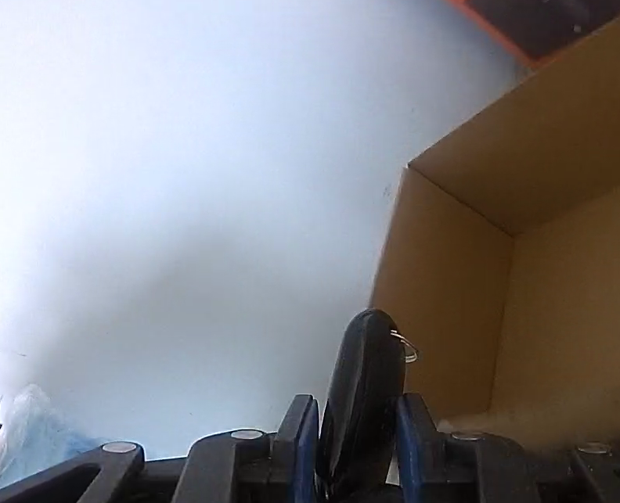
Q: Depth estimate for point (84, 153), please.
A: Roughly 892 millimetres
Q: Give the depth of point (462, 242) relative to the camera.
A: Roughly 405 millimetres
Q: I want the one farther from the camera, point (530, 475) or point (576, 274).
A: Point (576, 274)
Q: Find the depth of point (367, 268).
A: Roughly 1096 millimetres
